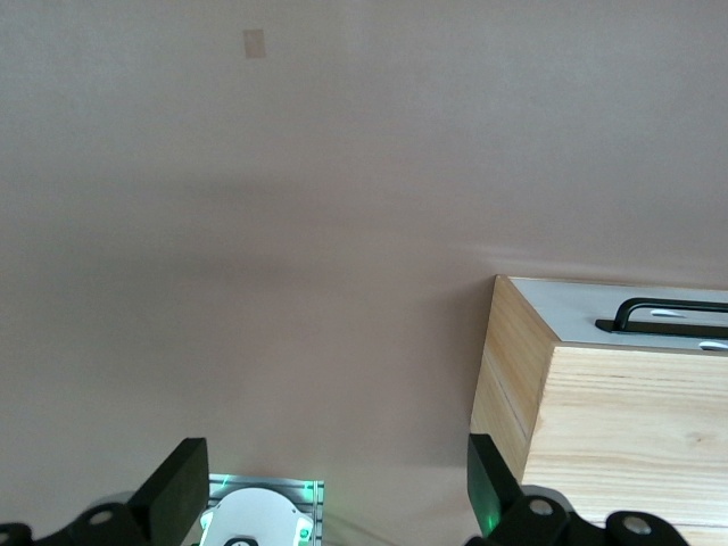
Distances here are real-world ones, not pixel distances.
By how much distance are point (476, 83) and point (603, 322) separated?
1.015 feet

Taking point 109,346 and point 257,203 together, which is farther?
point 109,346

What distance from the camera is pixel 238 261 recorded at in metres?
0.600

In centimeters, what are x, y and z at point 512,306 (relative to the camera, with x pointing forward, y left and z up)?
(53.1, -17.5, -3.5)

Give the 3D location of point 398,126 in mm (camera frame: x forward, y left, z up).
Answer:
(540, -38, 185)

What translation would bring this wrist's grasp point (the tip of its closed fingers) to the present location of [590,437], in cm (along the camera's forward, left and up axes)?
(27.6, -23.5, -9.8)

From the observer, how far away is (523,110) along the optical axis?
0.533 meters

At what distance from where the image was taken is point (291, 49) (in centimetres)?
51.1

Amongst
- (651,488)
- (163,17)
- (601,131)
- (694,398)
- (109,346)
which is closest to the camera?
(694,398)

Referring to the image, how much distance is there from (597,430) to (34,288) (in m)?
0.733

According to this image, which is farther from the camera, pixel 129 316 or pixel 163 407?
pixel 163 407

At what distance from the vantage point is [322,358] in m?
0.651

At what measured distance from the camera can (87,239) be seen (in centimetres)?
58.9

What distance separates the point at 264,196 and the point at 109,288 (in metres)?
0.261

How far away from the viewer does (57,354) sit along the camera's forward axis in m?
0.651

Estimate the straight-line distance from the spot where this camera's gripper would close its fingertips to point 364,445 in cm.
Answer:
57.9

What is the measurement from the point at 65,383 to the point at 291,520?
0.414 metres

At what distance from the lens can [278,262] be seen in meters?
0.600

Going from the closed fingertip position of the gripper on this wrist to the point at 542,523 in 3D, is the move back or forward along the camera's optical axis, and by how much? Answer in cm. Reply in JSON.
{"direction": "back", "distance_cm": 6.6}

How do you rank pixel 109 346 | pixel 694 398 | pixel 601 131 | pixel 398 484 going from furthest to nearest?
pixel 398 484, pixel 109 346, pixel 601 131, pixel 694 398

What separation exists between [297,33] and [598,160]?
1.310ft

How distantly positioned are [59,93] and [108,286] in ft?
0.817

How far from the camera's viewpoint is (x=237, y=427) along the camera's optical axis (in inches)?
27.33

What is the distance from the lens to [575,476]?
45.6cm

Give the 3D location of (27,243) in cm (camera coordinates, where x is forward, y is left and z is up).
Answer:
(59.2, 46.0, 4.6)

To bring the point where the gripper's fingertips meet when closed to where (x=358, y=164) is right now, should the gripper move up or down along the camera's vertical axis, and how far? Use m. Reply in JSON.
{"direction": "up", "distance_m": 0.205}

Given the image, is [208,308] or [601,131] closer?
[601,131]
